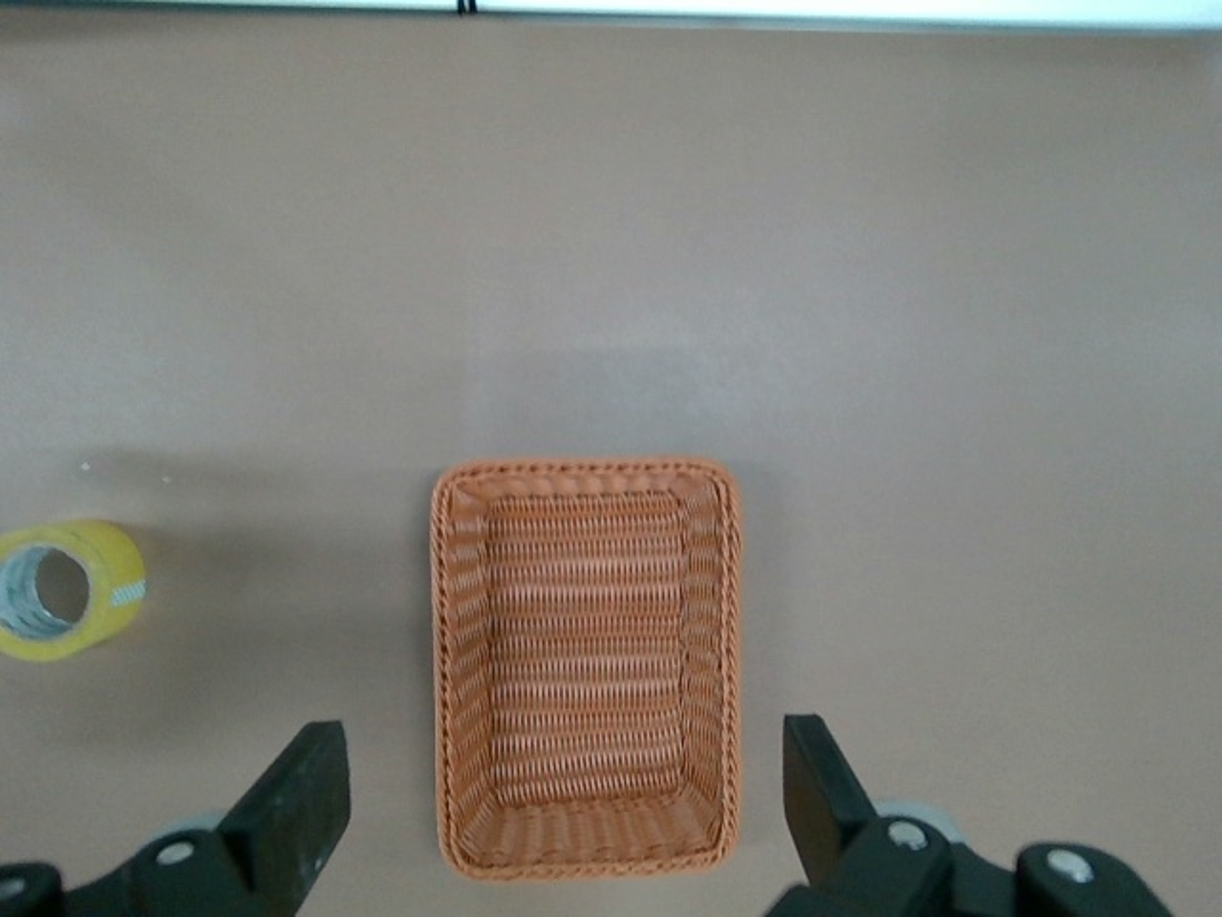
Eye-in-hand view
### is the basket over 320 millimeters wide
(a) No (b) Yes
a

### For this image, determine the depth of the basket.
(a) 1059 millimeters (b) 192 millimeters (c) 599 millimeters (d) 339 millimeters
c

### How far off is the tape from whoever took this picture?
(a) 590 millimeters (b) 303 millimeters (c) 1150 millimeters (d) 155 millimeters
a

